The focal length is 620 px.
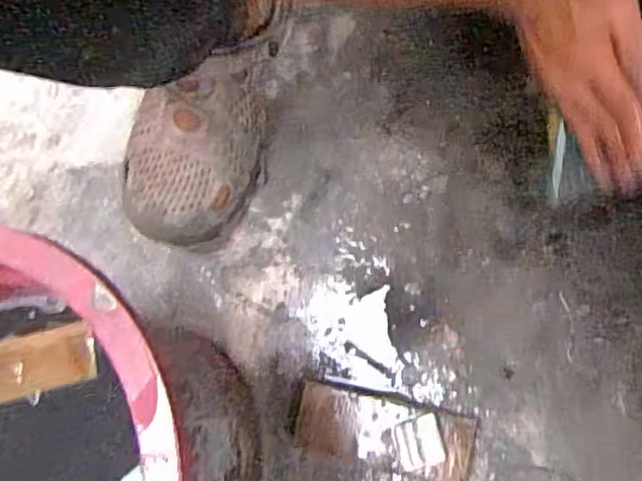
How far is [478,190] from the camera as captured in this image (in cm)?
50.7

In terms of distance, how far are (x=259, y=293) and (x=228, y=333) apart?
0.131 feet

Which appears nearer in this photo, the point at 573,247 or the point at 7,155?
the point at 573,247

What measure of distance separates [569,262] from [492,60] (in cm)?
18.5

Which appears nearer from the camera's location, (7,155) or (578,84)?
(578,84)

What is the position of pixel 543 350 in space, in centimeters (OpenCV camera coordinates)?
(17.3, 8.6, 46.8)

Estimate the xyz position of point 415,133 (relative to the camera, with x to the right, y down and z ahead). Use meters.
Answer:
(0.083, -0.094, 0.531)

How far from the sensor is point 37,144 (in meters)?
0.615

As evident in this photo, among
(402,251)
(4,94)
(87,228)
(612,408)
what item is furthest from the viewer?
(4,94)

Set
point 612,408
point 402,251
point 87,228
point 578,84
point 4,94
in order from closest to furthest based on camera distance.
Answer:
point 578,84 < point 612,408 < point 402,251 < point 87,228 < point 4,94

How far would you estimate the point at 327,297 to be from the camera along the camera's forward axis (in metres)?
0.517

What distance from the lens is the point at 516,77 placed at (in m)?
0.503

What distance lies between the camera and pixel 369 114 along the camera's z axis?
54.8 centimetres

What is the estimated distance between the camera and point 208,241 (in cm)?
53.1

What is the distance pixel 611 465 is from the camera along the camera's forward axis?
44.1 centimetres

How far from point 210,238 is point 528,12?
1.002ft

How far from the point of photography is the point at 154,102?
21.24 inches

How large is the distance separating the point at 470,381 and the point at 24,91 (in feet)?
1.608

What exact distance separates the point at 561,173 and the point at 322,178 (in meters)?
0.207

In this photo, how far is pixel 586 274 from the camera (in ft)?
1.522

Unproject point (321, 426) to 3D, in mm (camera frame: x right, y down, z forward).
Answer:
(3, 141, 494)

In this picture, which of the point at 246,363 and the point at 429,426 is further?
the point at 246,363

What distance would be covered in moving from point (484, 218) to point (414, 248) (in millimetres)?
64
